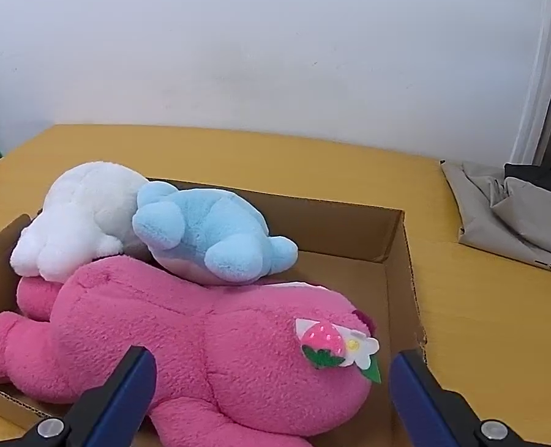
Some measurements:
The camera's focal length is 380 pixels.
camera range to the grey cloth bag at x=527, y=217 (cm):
57.4
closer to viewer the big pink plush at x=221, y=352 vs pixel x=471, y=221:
big pink plush at x=221, y=352
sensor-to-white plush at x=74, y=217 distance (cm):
35.0
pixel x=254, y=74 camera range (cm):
87.1
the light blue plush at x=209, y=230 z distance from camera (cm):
32.8
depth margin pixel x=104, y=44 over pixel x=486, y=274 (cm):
33.8
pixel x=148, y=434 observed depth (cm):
27.5
